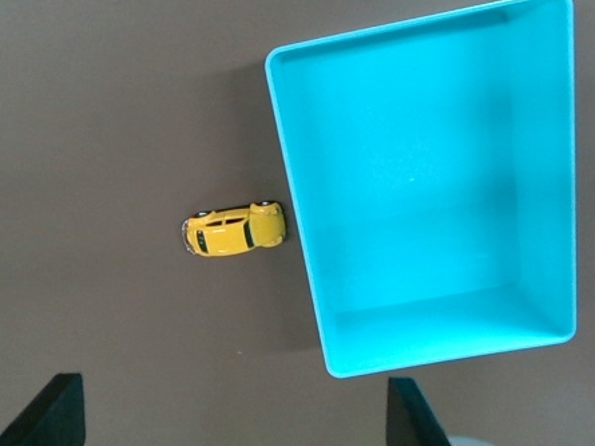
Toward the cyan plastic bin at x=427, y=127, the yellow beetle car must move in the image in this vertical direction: up.
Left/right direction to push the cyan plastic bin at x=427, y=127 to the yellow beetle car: left.
